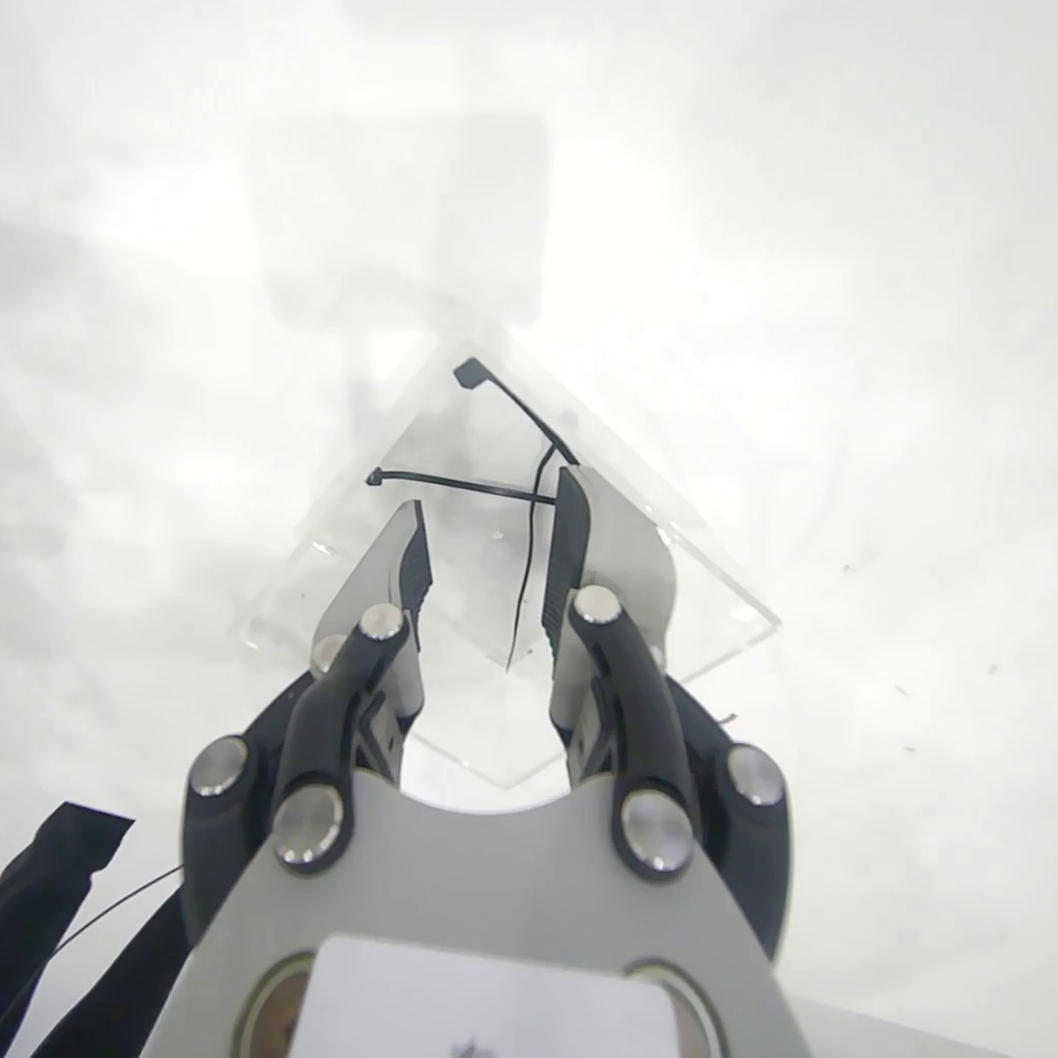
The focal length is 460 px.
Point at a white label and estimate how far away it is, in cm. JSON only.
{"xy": [386, 1008], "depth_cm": 4.6}
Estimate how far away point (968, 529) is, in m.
0.131
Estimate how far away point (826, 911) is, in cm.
23.7
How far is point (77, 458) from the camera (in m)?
0.138
